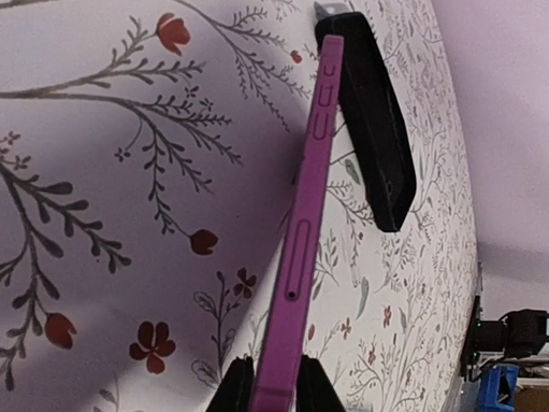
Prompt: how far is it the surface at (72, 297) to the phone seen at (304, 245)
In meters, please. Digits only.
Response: 0.062

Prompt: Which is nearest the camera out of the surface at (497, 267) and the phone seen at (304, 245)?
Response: phone seen at (304, 245)

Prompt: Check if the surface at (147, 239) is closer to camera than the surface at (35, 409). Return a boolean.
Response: False

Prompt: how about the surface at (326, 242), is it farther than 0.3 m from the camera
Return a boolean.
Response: False

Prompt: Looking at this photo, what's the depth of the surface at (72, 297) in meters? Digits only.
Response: 0.085

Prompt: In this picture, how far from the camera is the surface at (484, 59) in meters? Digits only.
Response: 0.616

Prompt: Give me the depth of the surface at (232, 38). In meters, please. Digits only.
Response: 0.141

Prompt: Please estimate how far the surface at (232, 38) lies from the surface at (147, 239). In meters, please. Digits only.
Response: 0.090

